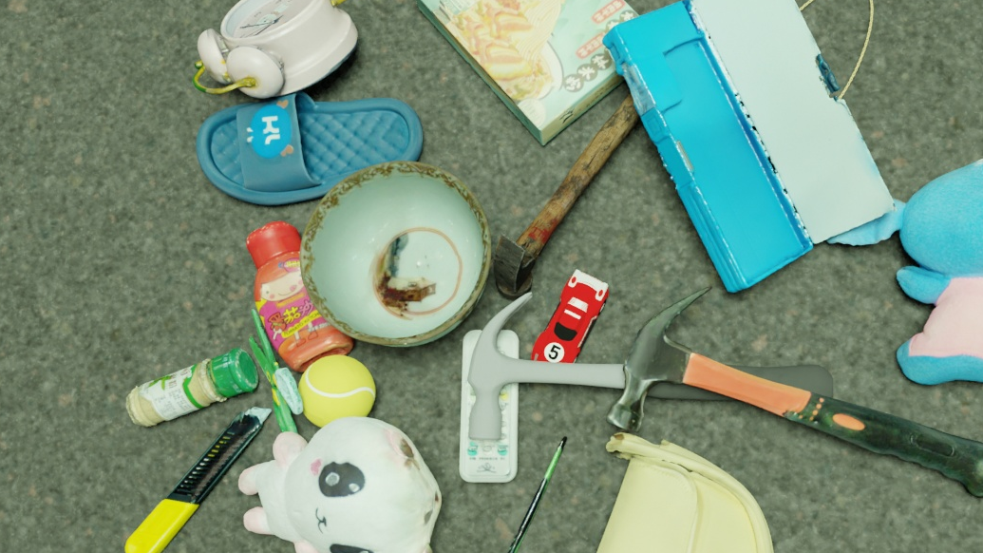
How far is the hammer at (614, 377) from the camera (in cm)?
74.4
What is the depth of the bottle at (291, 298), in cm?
78.6
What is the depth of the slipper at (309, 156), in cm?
80.9
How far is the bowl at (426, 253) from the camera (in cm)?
75.9
